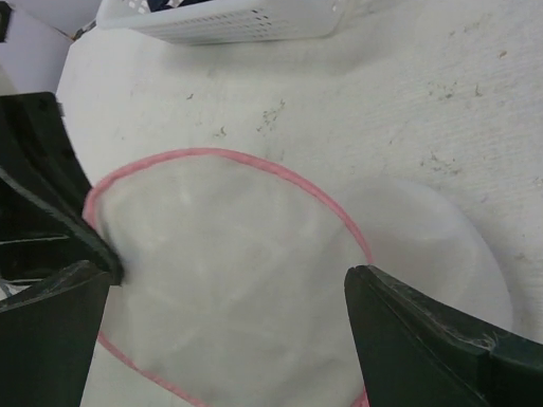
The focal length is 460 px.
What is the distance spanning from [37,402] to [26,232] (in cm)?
16.2

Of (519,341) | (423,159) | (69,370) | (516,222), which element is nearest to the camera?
(519,341)

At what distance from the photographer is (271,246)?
21.5 cm

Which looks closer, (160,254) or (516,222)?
(160,254)

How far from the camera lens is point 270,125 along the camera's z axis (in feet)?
1.459

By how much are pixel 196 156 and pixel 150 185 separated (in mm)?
26

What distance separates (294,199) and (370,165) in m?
0.152

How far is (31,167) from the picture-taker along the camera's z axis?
0.229 metres

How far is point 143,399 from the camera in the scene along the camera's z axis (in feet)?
1.395

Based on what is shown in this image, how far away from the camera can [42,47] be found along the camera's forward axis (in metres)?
0.918

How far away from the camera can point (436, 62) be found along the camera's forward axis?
0.352 m

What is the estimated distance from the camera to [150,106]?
0.614 meters

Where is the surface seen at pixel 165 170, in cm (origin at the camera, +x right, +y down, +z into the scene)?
(-5.2, -1.6, 22.2)

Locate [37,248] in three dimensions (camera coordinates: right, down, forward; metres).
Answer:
(-0.125, 0.024, 0.236)

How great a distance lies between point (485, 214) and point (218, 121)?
0.299 metres

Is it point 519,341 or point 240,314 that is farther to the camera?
point 240,314

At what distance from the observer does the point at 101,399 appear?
0.466 m

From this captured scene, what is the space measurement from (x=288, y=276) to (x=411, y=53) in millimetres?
239

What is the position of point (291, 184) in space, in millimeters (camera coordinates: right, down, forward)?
(9, -9, 225)

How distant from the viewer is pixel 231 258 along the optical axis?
0.700 ft

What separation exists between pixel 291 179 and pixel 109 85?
598 millimetres

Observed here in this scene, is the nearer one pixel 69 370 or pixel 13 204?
pixel 69 370

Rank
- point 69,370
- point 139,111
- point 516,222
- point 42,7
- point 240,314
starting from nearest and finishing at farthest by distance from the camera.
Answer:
point 69,370
point 240,314
point 516,222
point 139,111
point 42,7
